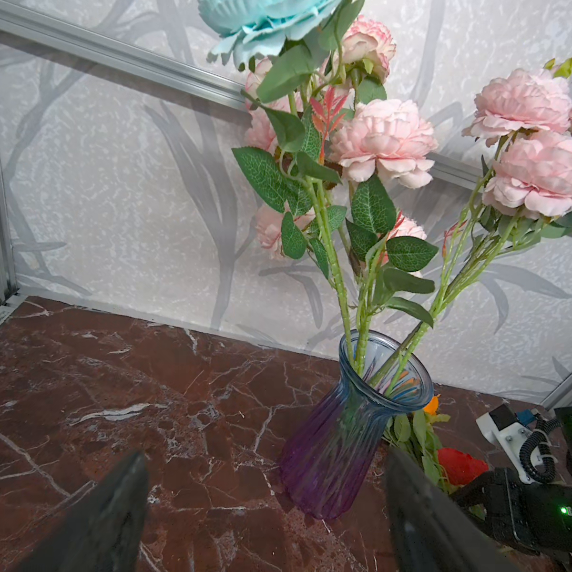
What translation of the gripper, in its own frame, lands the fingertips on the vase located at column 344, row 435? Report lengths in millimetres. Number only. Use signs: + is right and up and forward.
+90, -208, +183
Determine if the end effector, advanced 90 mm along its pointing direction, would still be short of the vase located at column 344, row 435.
yep
